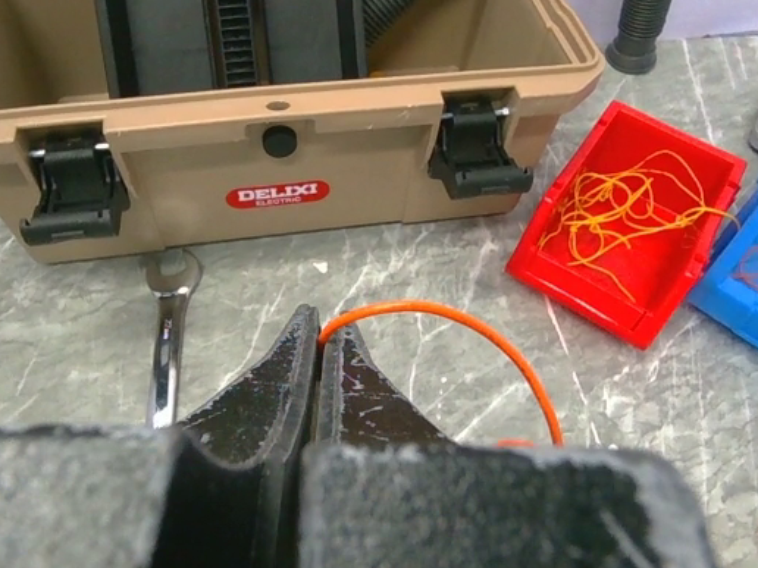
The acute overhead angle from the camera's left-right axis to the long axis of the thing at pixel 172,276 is 79 deg.
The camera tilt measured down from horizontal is 58 deg.
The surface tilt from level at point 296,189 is 85 deg.
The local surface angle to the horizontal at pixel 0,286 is 0 deg.
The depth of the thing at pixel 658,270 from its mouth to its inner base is 74 millimeters.
